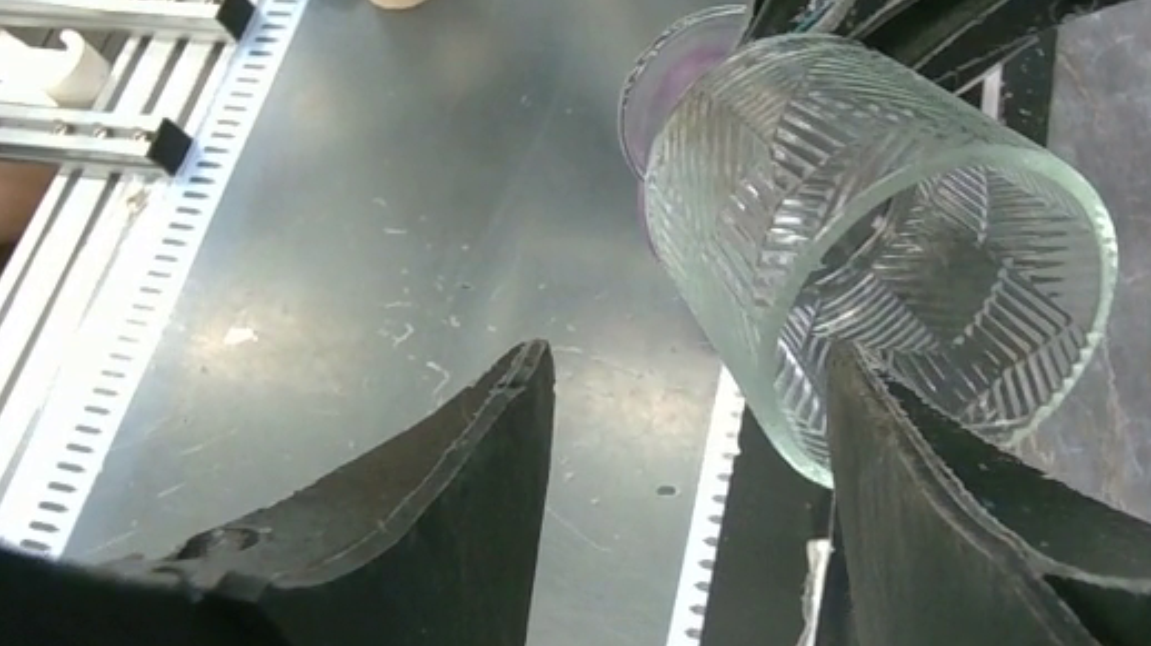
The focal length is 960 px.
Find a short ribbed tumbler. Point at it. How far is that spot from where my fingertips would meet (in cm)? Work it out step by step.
Where the fingertips would meet: pixel (690, 358), depth ≈ 14.9 cm
Short ribbed tumbler: pixel (954, 243), depth ≈ 18.1 cm
Ahead = object depth - fingertip depth = 18.1 - 14.9 = 3.2 cm
Right of the fingertips ≈ 5.0 cm
Down from the fingertips ≈ -1.8 cm
Distance = √(ahead² + right² + down²) = √(3.2² + 5.0² + (-1.8)²) = 6.2 cm
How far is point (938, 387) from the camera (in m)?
0.179
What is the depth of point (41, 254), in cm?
60.4
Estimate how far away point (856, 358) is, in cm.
13.1
